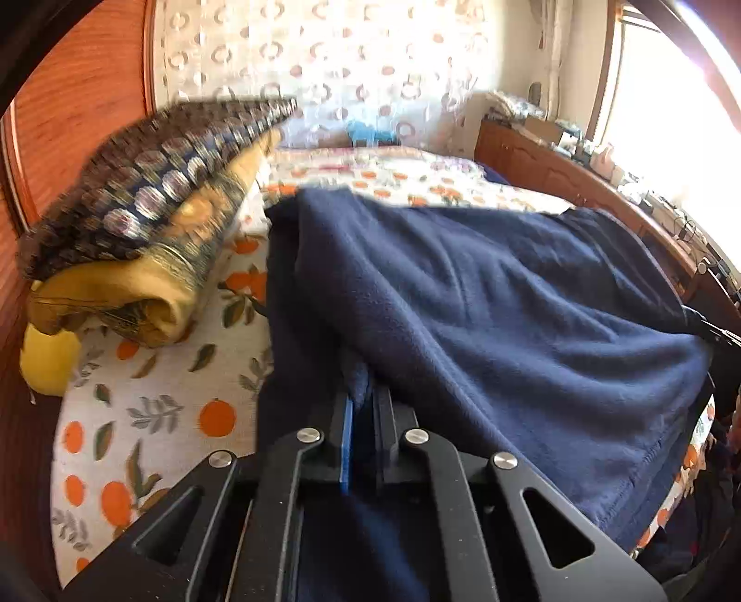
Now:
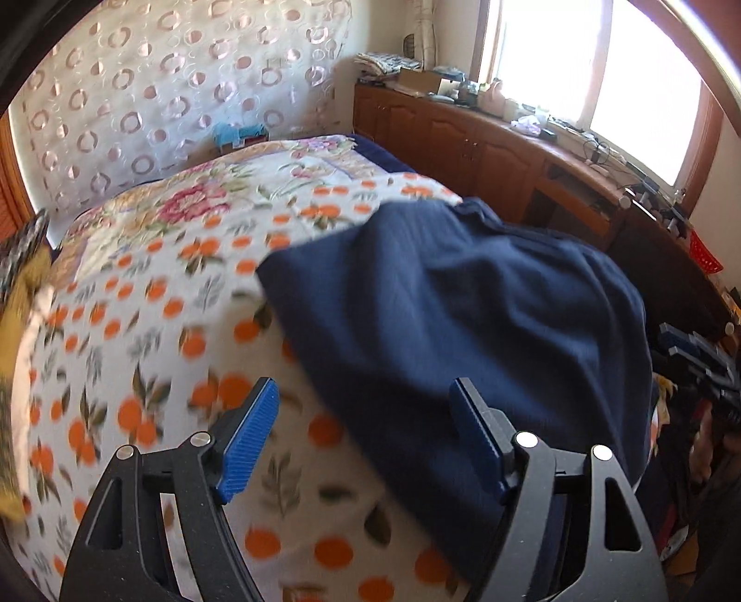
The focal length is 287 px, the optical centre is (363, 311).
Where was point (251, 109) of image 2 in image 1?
[387, 115]
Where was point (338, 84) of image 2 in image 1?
[468, 114]
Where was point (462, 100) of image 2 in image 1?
[578, 157]
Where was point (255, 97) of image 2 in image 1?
[392, 105]
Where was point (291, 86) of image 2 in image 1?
[427, 105]
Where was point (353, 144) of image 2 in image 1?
[482, 172]
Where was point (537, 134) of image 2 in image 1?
[638, 203]
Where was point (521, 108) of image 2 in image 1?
[627, 175]
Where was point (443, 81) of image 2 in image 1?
[564, 135]
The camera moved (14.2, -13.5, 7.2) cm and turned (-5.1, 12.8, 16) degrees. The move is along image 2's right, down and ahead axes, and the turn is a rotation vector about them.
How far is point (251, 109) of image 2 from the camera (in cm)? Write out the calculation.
In image 1: (387, 115)
Lens distortion: too large to triangulate
Depth ≈ 142.5 cm
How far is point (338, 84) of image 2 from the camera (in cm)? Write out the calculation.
In image 1: (468, 114)
Lens distortion: too large to triangulate
Depth ≈ 157.1 cm
